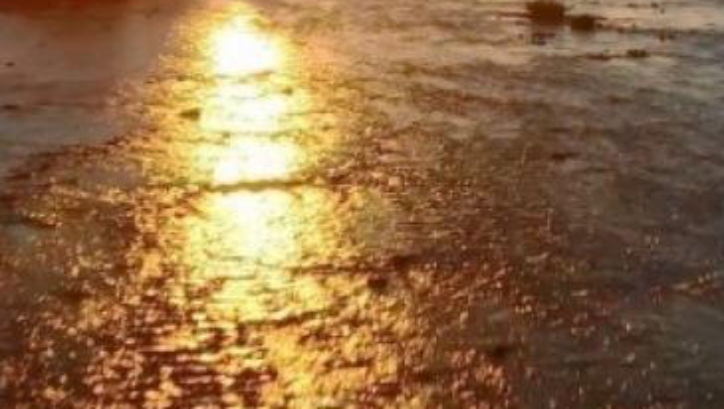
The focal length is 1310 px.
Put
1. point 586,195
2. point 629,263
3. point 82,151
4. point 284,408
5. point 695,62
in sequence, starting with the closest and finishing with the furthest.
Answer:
1. point 284,408
2. point 629,263
3. point 586,195
4. point 82,151
5. point 695,62

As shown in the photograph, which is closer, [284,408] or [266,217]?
[284,408]

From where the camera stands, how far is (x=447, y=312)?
42.7 ft

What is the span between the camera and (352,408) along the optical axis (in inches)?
421

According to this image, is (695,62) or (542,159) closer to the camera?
(542,159)

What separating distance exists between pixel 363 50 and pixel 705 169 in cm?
1775

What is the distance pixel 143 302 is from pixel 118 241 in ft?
8.45

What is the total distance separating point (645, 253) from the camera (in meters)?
15.1

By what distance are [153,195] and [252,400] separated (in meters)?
8.00

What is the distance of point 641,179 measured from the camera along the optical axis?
19040mm

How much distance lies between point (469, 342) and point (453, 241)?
375cm

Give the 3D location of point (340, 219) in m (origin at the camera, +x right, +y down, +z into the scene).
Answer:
(-0.26, 0.19, 17.00)

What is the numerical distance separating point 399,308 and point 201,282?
2381mm

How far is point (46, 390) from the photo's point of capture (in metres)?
11.4

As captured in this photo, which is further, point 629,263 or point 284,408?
point 629,263

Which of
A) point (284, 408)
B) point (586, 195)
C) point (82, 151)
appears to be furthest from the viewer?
point (82, 151)

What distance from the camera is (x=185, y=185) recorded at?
753 inches

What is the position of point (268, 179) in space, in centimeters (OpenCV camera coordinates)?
(-133, -35, 1949)

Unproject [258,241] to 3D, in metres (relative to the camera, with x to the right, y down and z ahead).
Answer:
(-1.21, 0.44, 15.99)

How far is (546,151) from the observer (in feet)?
70.0

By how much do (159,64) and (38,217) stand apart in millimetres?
15971

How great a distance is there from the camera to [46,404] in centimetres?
1107

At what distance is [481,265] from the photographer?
14.7 metres
